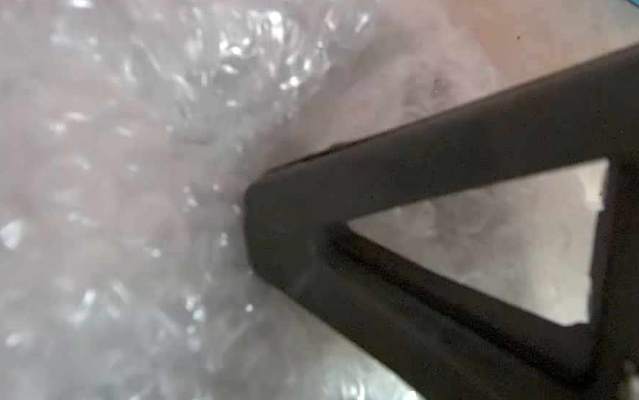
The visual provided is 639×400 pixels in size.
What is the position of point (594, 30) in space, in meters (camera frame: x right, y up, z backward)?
(0.115, 0.066, -0.193)

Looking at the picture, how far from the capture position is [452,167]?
68mm

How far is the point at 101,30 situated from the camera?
92mm

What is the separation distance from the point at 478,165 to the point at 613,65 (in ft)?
0.065

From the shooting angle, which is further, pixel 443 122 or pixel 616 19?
pixel 616 19

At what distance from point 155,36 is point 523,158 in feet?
0.239

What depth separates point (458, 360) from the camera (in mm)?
72

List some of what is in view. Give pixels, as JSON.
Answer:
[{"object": "wrap", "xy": [78, 174]}]

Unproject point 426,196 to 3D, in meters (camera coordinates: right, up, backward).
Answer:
(0.016, 0.001, -0.071)

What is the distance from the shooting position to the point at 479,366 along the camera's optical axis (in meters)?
0.071

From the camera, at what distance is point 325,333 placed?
0.366 ft

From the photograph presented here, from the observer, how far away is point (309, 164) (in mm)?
83

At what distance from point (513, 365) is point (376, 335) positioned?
0.021 m

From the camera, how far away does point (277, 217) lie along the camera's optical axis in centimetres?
8.9

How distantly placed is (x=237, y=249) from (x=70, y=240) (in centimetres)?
3.1

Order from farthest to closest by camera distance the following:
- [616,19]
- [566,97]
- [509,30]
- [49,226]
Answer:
[616,19] > [509,30] > [49,226] > [566,97]

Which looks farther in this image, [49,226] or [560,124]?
[49,226]

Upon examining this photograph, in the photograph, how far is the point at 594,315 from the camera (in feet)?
0.205
